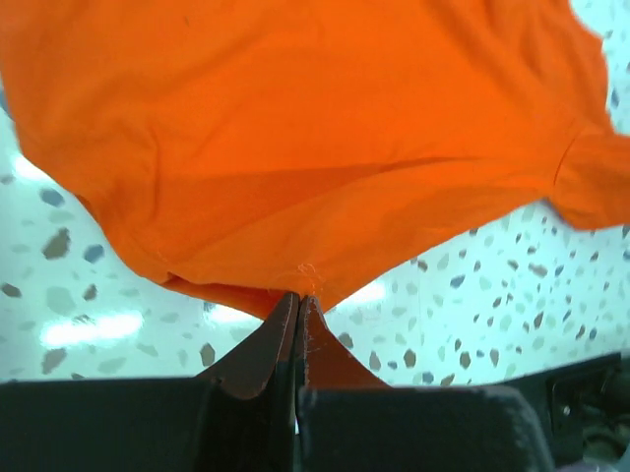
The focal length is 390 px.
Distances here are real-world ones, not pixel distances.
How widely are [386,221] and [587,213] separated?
0.26 meters

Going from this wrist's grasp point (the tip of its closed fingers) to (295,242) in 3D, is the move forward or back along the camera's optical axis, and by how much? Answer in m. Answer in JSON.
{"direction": "forward", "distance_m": 0.191}

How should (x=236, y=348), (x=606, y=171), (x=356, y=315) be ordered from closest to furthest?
1. (x=236, y=348)
2. (x=356, y=315)
3. (x=606, y=171)

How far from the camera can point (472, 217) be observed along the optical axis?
39.0cm

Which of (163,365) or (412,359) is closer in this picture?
(163,365)

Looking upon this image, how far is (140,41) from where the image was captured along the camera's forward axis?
0.30 meters

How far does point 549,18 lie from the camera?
42.2cm

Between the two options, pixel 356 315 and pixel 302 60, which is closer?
pixel 302 60

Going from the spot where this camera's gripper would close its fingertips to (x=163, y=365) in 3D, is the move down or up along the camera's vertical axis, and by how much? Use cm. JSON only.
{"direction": "down", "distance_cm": 8.2}

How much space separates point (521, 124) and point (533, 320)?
22.6 centimetres

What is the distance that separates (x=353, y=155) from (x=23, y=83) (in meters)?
0.27

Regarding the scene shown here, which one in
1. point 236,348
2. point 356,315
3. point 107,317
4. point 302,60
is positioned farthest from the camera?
point 356,315

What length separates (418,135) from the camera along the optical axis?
0.38 metres

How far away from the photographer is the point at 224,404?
4.0 centimetres

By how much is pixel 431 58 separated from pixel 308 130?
0.505 feet

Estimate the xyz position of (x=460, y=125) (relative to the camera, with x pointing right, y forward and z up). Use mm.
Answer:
(145, 398, 119)

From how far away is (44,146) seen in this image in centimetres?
28.3

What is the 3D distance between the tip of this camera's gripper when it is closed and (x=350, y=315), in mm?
233

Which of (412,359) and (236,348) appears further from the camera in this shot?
(412,359)

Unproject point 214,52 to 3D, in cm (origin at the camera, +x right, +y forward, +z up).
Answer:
(-9.0, 31.8, 15.6)

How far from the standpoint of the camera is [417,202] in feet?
1.24

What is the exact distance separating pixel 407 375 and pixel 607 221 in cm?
30.0

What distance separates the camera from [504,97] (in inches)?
16.32

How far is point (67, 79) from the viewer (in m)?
0.28

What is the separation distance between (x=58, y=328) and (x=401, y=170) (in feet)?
1.06

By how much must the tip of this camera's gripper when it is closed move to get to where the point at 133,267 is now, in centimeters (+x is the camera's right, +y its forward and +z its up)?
(-14.0, 15.2, 0.2)

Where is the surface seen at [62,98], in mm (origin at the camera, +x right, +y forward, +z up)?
(-194, 284, 105)
